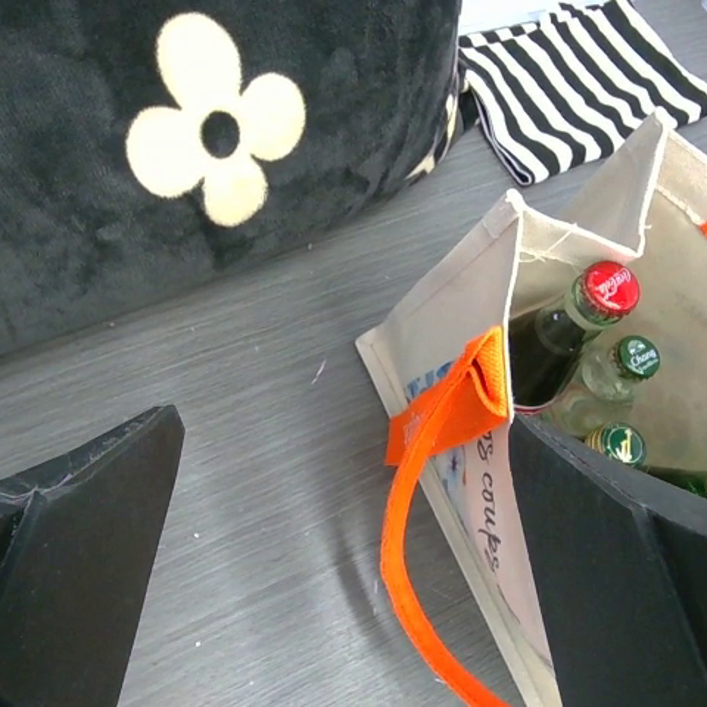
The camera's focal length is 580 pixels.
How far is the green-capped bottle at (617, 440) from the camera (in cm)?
28.5
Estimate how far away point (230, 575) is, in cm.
41.8
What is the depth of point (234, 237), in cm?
38.6
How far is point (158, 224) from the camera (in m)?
0.342
